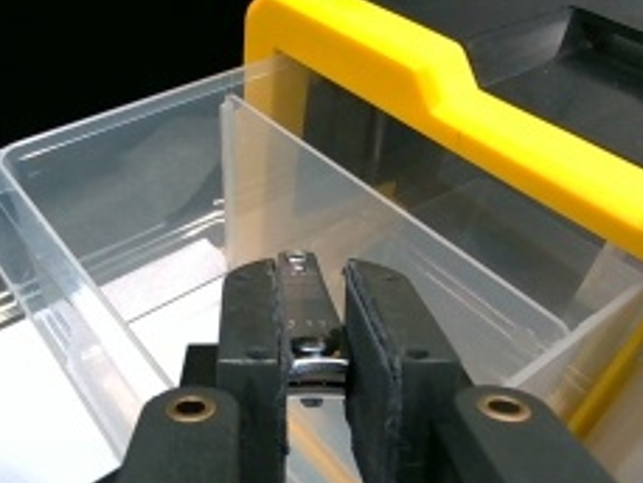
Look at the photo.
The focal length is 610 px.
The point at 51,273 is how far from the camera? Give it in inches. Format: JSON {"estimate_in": 4.6}
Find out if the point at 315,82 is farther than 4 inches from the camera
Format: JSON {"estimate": true}
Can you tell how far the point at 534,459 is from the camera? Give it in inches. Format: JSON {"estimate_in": 2.4}
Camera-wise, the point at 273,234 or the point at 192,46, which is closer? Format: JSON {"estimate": "point at 273,234"}
